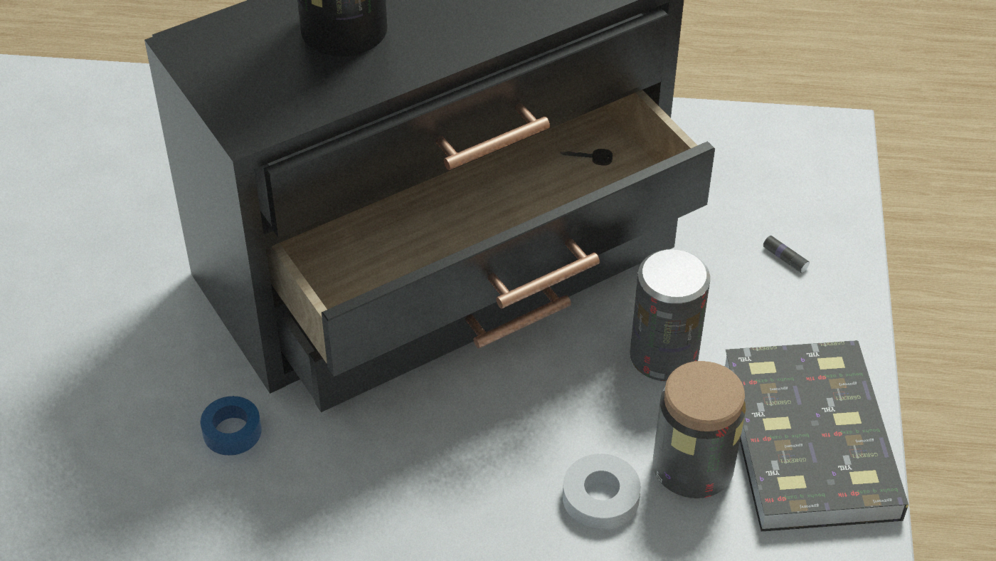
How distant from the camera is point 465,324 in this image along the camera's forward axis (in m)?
1.556

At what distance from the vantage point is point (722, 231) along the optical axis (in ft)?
5.597

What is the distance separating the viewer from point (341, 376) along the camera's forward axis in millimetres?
1504

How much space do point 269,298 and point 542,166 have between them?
30.7 centimetres

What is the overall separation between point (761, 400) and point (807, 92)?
1.696 m

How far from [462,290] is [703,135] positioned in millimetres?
468

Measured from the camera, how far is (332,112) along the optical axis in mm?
1375

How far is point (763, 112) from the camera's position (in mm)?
1828

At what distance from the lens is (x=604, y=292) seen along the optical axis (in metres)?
1.648

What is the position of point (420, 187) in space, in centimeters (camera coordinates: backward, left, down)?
(-158.3, 7.4, -8.9)

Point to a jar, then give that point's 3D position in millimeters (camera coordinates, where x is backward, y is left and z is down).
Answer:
[698, 429], at (-1407, -172, 127)

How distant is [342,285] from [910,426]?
137.1 cm

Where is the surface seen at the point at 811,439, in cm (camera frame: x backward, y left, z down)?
(-149.6, -28.4, 14.4)

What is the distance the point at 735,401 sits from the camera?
4.634 feet

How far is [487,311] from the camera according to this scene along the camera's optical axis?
5.121ft

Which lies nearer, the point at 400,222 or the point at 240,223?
the point at 240,223

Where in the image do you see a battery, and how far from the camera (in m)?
[786,254], 1.667 m

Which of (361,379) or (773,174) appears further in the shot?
(773,174)
